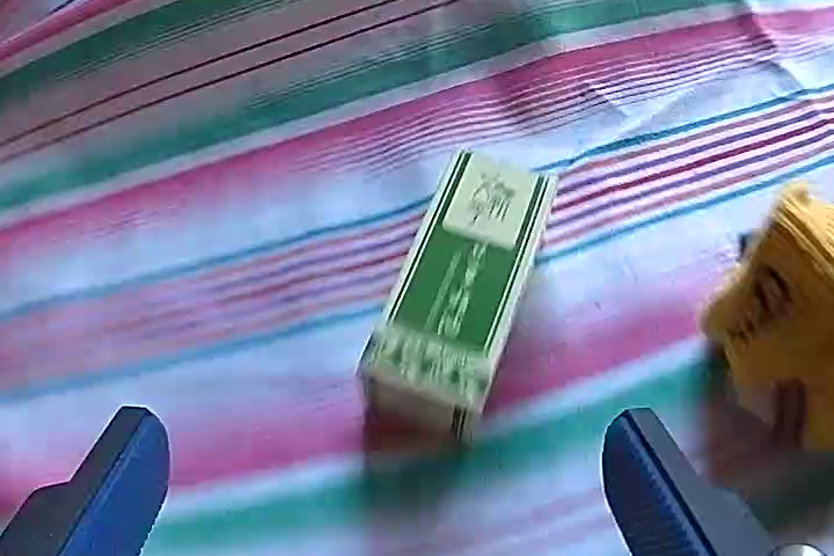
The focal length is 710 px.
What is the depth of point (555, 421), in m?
0.185
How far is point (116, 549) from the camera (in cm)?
9.3
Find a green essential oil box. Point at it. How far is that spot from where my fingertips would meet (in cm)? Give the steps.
Where the fingertips would meet: at (382, 407), depth: about 13.1 cm
Green essential oil box: at (429, 361), depth: about 16.7 cm
Ahead = object depth - fingertip depth = 16.7 - 13.1 = 3.6 cm
Right of the fingertips: about 1.1 cm
Down from the fingertips: about -0.2 cm
Distance = sqrt(ahead^2 + right^2 + down^2) = sqrt(3.6^2 + 1.1^2 + (-0.2)^2) = 3.8 cm
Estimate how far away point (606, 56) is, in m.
0.244
